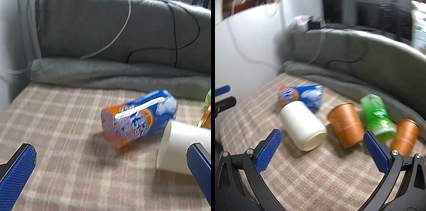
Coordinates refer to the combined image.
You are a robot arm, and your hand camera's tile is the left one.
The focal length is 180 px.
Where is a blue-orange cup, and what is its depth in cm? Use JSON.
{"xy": [137, 120], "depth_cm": 25.4}
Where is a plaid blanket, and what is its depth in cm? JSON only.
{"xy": [72, 205], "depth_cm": 18.9}
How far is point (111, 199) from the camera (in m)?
0.202
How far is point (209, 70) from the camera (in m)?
0.390
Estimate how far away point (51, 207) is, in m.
0.183
